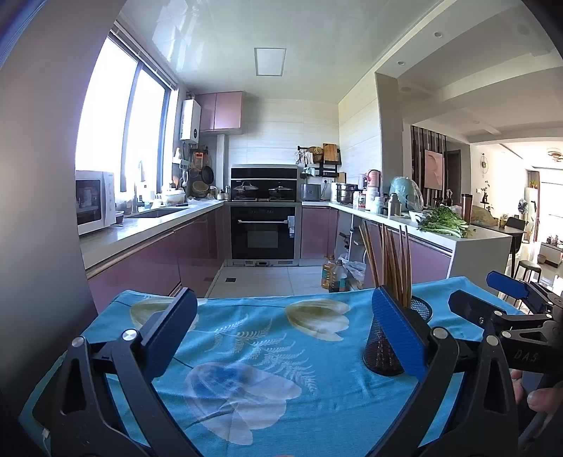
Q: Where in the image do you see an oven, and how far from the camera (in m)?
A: (263,232), 2.5 m
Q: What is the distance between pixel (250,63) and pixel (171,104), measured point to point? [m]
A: 1.0
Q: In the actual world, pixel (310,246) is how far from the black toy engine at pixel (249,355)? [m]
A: not in the image
